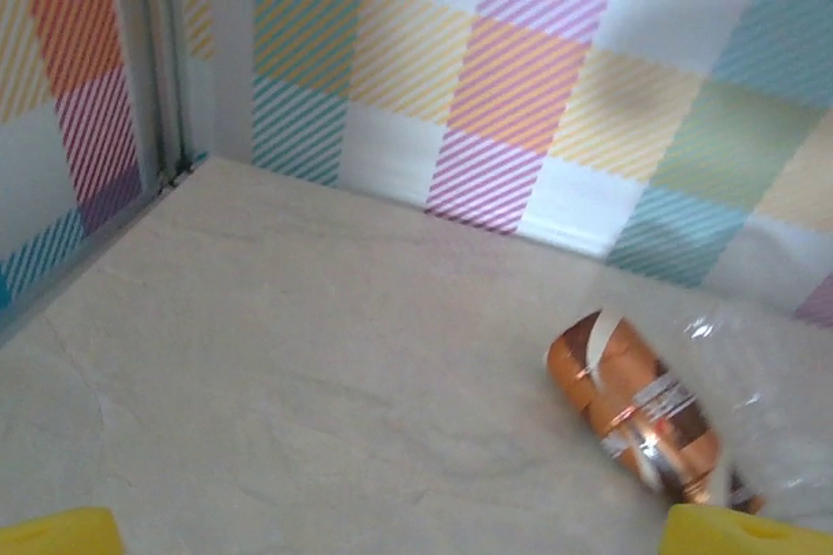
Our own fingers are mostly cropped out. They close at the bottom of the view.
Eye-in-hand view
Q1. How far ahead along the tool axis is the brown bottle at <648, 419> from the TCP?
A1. 17.7 centimeters.

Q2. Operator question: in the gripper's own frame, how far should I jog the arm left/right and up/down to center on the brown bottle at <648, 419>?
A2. Right 14.5 centimeters, down 10.2 centimeters.

